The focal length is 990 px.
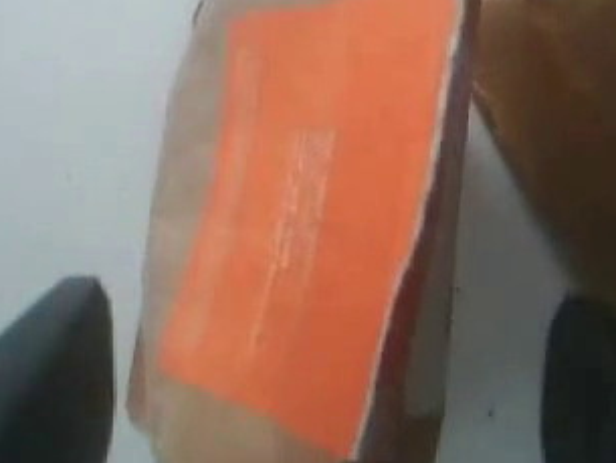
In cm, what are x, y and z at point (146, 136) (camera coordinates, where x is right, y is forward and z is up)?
(-4.6, 28.4, 2.7)

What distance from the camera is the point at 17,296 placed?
0.279m

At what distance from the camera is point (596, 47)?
0.198 metres

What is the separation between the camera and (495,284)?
29.1 cm

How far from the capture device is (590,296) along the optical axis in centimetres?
28.4

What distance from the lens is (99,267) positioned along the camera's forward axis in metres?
0.281

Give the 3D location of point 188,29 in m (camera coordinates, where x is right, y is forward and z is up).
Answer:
(-0.035, 0.286, 0.059)

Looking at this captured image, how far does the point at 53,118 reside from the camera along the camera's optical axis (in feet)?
0.925

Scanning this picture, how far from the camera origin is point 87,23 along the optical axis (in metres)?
0.284

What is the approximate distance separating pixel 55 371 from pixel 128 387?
0.183m

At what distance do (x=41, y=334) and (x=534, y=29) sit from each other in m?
0.160

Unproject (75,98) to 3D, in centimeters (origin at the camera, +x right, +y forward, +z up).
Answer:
(-6.6, 28.3, 3.8)

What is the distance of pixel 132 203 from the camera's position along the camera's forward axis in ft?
0.928

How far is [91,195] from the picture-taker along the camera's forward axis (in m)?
0.282
